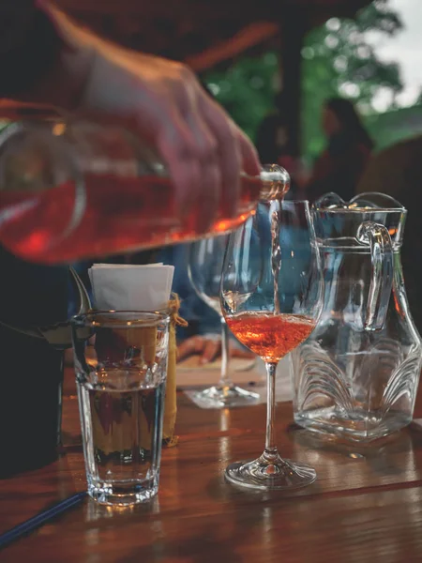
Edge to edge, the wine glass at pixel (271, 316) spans 79 mm.
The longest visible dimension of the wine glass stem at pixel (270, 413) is 81 mm.
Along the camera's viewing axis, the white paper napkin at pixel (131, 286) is 894 mm out.
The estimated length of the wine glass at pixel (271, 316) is 236 mm.
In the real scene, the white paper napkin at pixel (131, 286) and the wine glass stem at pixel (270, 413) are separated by 154 mm, point to point.
